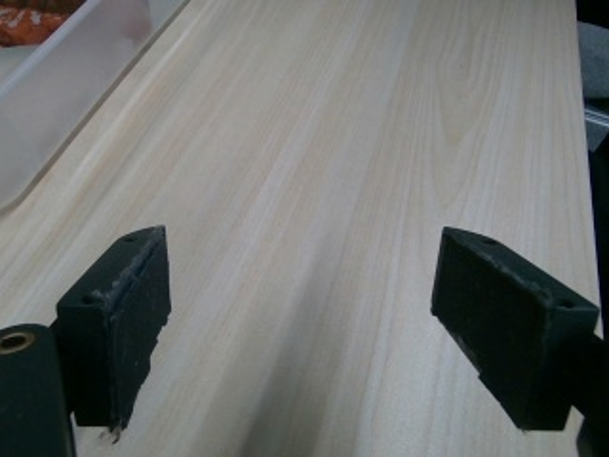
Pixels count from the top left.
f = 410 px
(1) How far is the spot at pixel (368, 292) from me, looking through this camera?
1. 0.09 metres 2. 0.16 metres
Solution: 2
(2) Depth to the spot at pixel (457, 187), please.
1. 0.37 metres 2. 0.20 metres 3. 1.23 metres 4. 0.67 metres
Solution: 2
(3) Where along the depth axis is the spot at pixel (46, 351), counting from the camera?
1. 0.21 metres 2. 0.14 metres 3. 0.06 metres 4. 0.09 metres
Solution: 3
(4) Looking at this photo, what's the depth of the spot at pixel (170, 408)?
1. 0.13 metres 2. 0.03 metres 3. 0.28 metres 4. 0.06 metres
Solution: 1
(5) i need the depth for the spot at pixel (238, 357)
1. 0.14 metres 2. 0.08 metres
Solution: 1
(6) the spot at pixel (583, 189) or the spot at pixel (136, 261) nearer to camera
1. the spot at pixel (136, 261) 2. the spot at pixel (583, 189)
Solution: 1
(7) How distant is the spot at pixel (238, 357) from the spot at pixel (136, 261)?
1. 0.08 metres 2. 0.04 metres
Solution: 1
